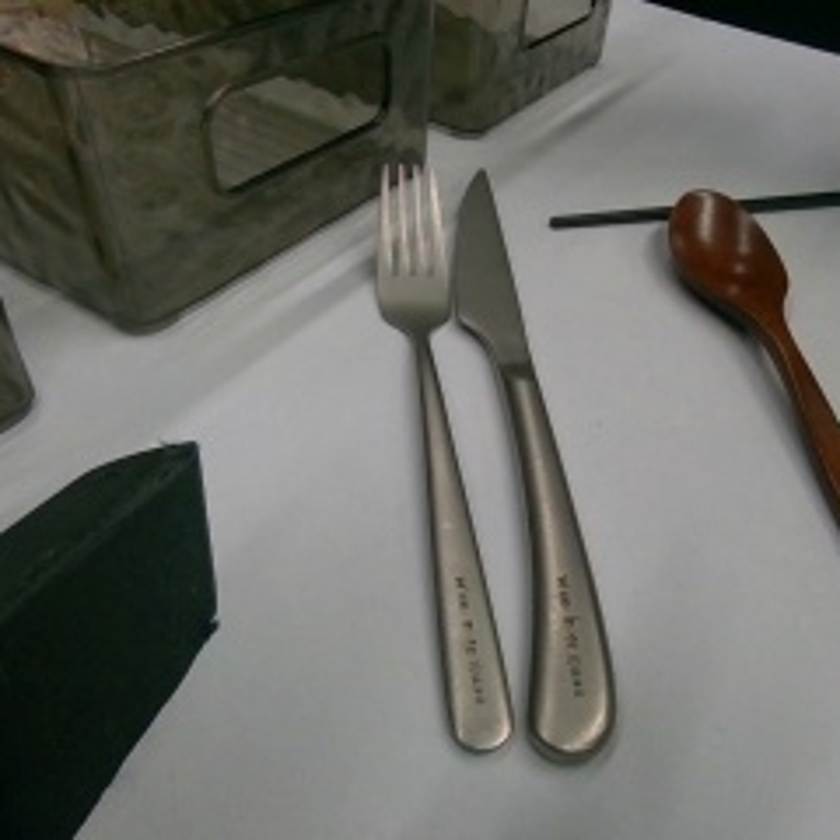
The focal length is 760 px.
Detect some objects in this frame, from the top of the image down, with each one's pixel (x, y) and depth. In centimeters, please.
transparent gray plastic bin: [491, 57]; 32.6 cm
silver fork: [414, 292]; 25.1 cm
silver table knife: [572, 712]; 15.5 cm

